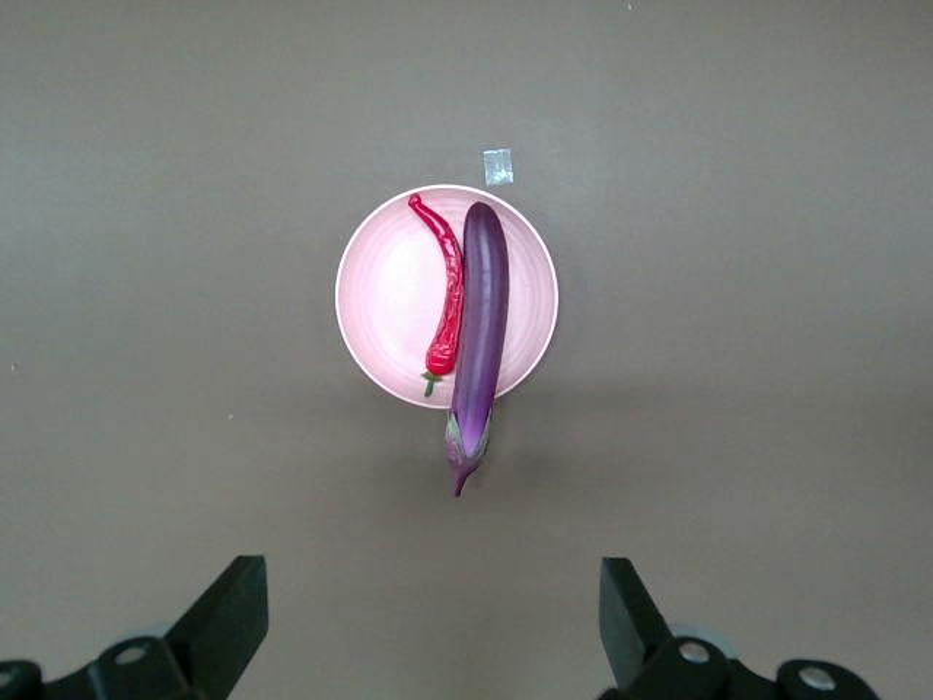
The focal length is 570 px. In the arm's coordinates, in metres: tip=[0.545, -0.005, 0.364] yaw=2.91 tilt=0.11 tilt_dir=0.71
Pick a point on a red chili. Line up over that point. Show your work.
Red chili: pixel (442, 353)
Going straight down, the gripper lands at: (481, 367)
Error right in the picture ≈ -0.035 m
Error up in the picture ≈ 0.006 m
Picture right, in the arm's axes = (cos(yaw), sin(yaw)) = (cos(2.91), sin(2.91)) = (-0.973, 0.230)
Picture up, in the arm's axes = (-sin(yaw), cos(yaw)) = (-0.230, -0.973)
Move = error right × picture right + error up × picture up = -0.035 × (-0.973, 0.230) + 0.006 × (-0.230, -0.973) = (0.033, -0.014) m
New position = tip + move = (0.545, -0.005) + (0.033, -0.014) = (0.578, -0.019) m
Distance to move = √(0.033² + (-0.014)²) = 0.036 m
Lined up before moving (within 0.02 m)? 0.036 ≥ 0.02, so no
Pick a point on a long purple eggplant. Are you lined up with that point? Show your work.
Long purple eggplant: pixel (484, 239)
Going straight down, the gripper lands at: (481, 367)
Error right in the picture ≈ 0.005 m
Error up in the picture ≈ 0.103 m
Picture right, in the arm's axes = (cos(yaw), sin(yaw)) = (cos(2.91), sin(2.91)) = (-0.973, 0.230)
Picture up, in the arm's axes = (-sin(yaw), cos(yaw)) = (-0.230, -0.973)
Move = error right × picture right + error up × picture up = 0.005 × (-0.973, 0.230) + 0.103 × (-0.230, -0.973) = (-0.029, -0.099) m
New position = tip + move = (0.545, -0.005) + (-0.029, -0.099) = (0.516, -0.104) m
Distance to move = √((-0.029)² + (-0.099)²) = 0.103 m
Lined up (within 0.02 m)? 0.103 ≥ 0.02, so no
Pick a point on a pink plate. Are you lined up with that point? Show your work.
Pink plate: pixel (389, 276)
Going straight down, the gripper lands at: (481, 367)
Error right in the picture ≈ -0.083 m
Error up in the picture ≈ 0.075 m
Picture right, in the arm's axes = (cos(yaw), sin(yaw)) = (cos(2.91), sin(2.91)) = (-0.973, 0.230)
Picture up, in the arm's axes = (-sin(yaw), cos(yaw)) = (-0.230, -0.973)
Move = error right × picture right + error up × picture up = -0.083 × (-0.973, 0.230) + 0.075 × (-0.230, -0.973) = (0.064, -0.092) m
New position = tip + move = (0.545, -0.005) + (0.064, -0.092) = (0.609, -0.097) m
Distance to move = √(0.064² + (-0.092)²) = 0.112 m
Lined up (within 0.02 m)? 0.112 ≥ 0.02, so no
